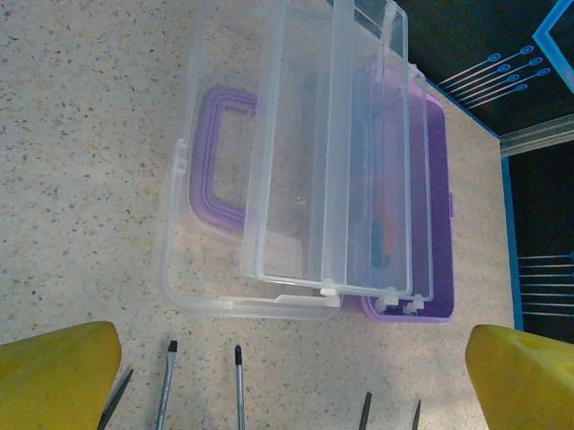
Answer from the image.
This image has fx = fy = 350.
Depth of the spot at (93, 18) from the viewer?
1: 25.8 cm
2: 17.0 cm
1
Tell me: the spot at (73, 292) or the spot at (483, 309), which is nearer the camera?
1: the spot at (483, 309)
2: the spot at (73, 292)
2
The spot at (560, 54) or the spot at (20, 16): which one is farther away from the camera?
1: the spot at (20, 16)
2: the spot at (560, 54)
2
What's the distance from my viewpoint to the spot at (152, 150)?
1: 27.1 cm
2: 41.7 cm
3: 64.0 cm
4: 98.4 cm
1
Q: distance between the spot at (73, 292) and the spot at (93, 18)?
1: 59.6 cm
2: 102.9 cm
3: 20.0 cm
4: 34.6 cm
3
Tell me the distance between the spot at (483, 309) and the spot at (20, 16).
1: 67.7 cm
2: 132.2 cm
1
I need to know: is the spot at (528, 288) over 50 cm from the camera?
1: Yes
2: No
1
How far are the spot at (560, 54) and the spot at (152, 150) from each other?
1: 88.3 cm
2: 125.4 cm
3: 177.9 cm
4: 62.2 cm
4
